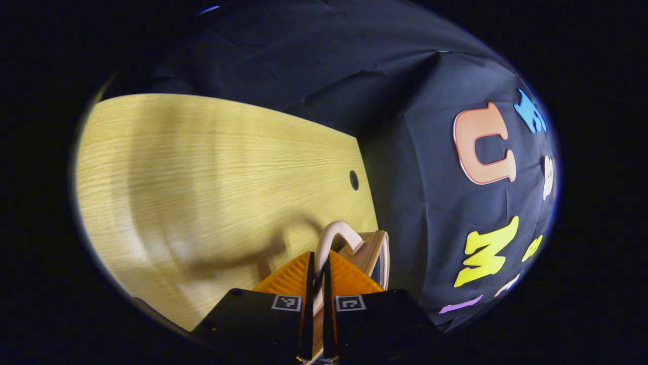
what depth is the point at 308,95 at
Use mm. I'd say 345 millimeters.
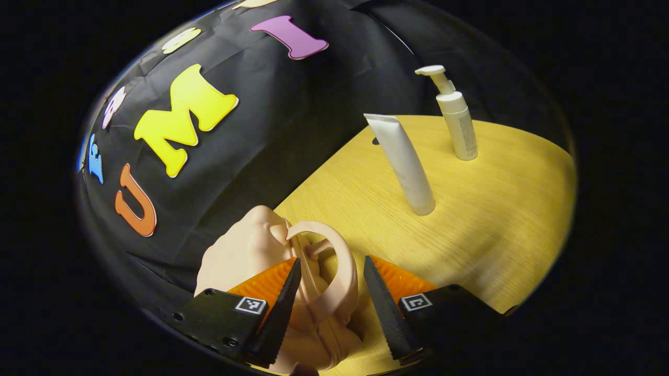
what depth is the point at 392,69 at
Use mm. I'd say 435 millimeters.
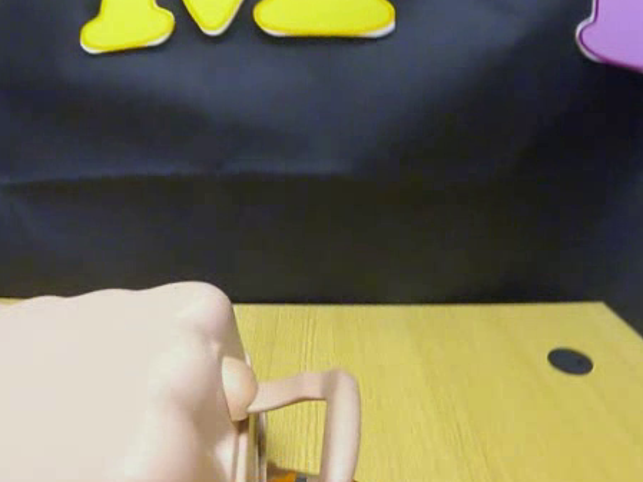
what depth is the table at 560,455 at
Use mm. I'd say 269 millimeters.
